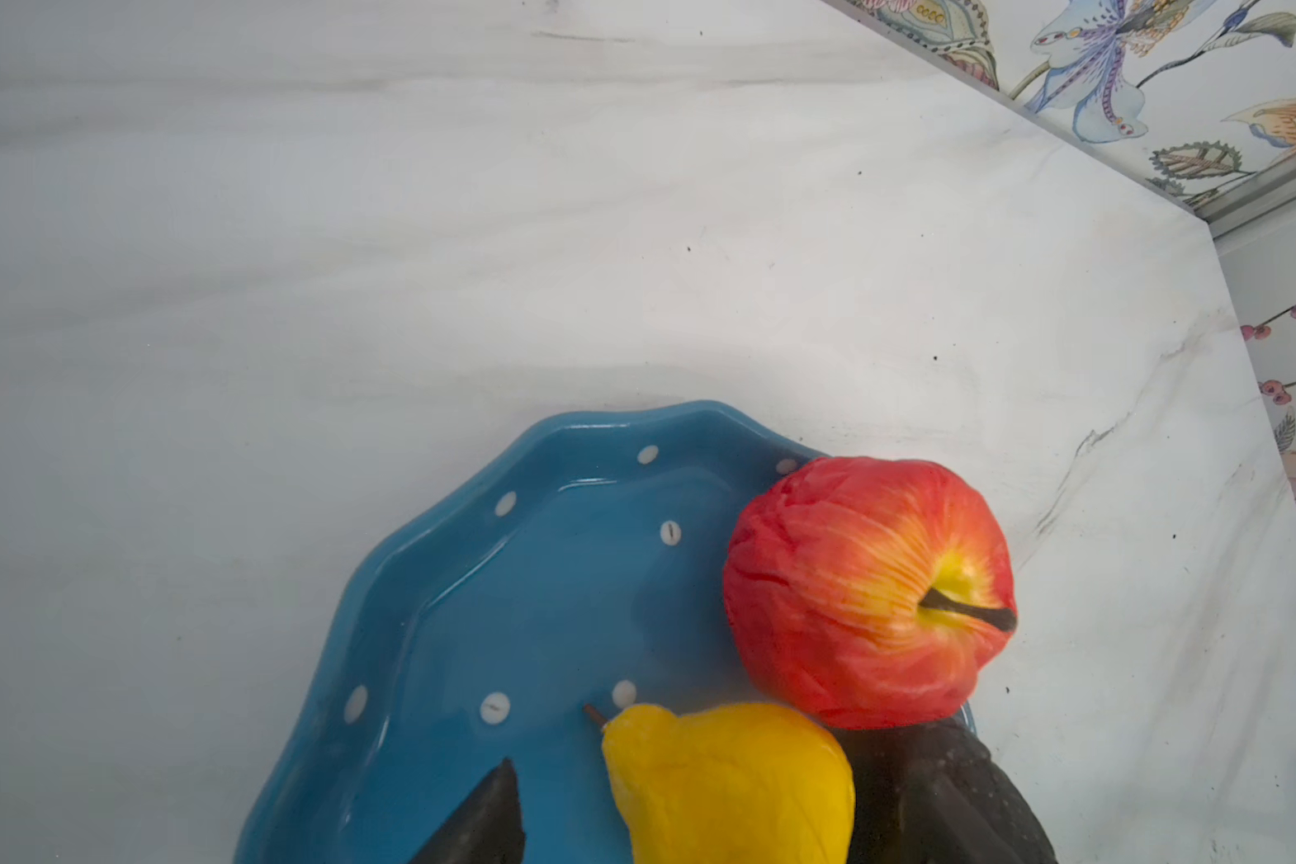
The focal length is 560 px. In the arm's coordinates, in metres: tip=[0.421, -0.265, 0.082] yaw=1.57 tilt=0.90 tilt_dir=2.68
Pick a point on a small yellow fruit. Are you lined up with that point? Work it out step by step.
Small yellow fruit: pixel (727, 840)
Spot straight below the gripper: (659, 774)
Error right in the picture ≈ 0.009 m
Error up in the picture ≈ -0.010 m
Picture right, in the arm's axes = (cos(yaw), sin(yaw)) = (cos(1.57), sin(1.57)) = (0.001, 1.000)
Picture up, in the arm's axes = (-sin(yaw), cos(yaw)) = (-1.000, 0.001)
Move = error right × picture right + error up × picture up = 0.009 × (0.001, 1.000) + (-0.010) × (-1.000, 0.001) = (0.010, 0.009) m
Goal = tip + move = (0.421, -0.265) + (0.010, 0.009) = (0.431, -0.256) m
Distance to move = √(0.010² + 0.009²) = 0.013 m
Lined up (within 0.02 m)? 0.013 < 0.02, so yes
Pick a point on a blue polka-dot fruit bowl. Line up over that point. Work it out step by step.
Blue polka-dot fruit bowl: pixel (444, 617)
Spot straight below the gripper: (659, 774)
Error right in the picture ≈ -0.042 m
Error up in the picture ≈ 0.031 m
Picture right, in the arm's axes = (cos(yaw), sin(yaw)) = (cos(1.57), sin(1.57)) = (0.001, 1.000)
Picture up, in the arm's axes = (-sin(yaw), cos(yaw)) = (-1.000, 0.001)
Move = error right × picture right + error up × picture up = -0.042 × (0.001, 1.000) + 0.031 × (-1.000, 0.001) = (-0.031, -0.042) m
Goal = tip + move = (0.421, -0.265) + (-0.031, -0.042) = (0.390, -0.307) m
Distance to move = √((-0.031)² + (-0.042)²) = 0.052 m
Lined up to begin with (within 0.02 m)? 0.052 ≥ 0.02, so no
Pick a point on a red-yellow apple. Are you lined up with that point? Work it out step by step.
Red-yellow apple: pixel (857, 591)
Spot straight below the gripper: (659, 774)
Error right in the picture ≈ 0.032 m
Error up in the picture ≈ 0.034 m
Picture right, in the arm's axes = (cos(yaw), sin(yaw)) = (cos(1.57), sin(1.57)) = (0.001, 1.000)
Picture up, in the arm's axes = (-sin(yaw), cos(yaw)) = (-1.000, 0.001)
Move = error right × picture right + error up × picture up = 0.032 × (0.001, 1.000) + 0.034 × (-1.000, 0.001) = (-0.034, 0.032) m
Goal = tip + move = (0.421, -0.265) + (-0.034, 0.032) = (0.387, -0.233) m
Distance to move = √((-0.034)² + 0.032²) = 0.047 m
Lined up (within 0.02 m)? 0.047 ≥ 0.02, so no
